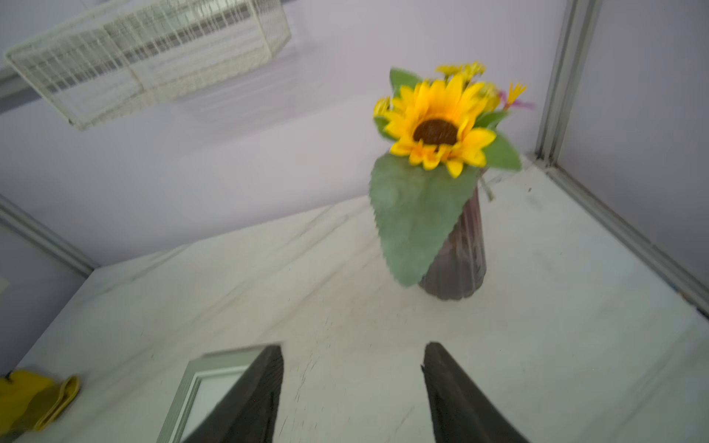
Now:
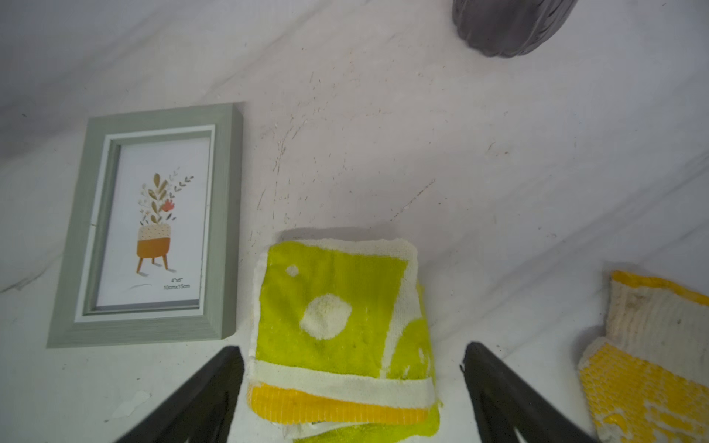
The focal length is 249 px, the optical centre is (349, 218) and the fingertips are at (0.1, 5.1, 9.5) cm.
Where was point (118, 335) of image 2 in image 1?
out of view
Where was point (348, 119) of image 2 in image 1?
[349, 353]
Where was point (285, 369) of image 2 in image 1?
out of view
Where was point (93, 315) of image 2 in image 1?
out of view
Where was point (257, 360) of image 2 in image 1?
out of view
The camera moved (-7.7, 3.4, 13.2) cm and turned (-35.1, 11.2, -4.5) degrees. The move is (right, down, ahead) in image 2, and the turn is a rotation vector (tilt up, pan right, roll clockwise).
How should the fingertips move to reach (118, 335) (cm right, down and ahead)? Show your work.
In image 1: out of view, so can't triangulate
Depth: about 20.5 cm
Right of the camera: about -19.1 cm
Down from the camera: about 9.1 cm
Offset = (right, down, depth) - fingertips = (-19.1, 9.1, 20.5) - (0.1, 5.1, 9.5) = (-19.2, 4.0, 11.0) cm
Is that point where the fingertips would close? no
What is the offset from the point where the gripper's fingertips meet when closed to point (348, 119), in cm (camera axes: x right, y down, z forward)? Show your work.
In image 1: (349, 353)
Lens distortion: small, but non-square pixels can throw off triangulation
Depth: about 24.8 cm
Right of the camera: about -0.1 cm
Down from the camera: about -9.2 cm
Offset = (right, down, depth) - fingertips = (-0.1, -9.2, 24.8) - (0.1, 5.1, 9.5) = (-0.2, -14.3, 15.3) cm
Is that point where the fingertips would close? no
